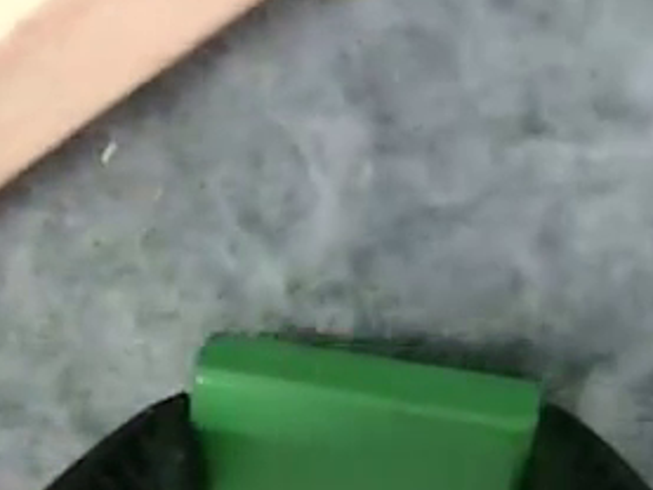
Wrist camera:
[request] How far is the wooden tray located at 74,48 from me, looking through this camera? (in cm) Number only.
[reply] 10
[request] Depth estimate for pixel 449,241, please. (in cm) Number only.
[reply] 11
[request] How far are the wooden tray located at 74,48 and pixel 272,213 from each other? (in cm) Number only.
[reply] 3
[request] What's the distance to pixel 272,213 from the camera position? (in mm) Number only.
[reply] 111
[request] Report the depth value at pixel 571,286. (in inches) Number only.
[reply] 4
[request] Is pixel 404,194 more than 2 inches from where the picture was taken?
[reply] Yes.
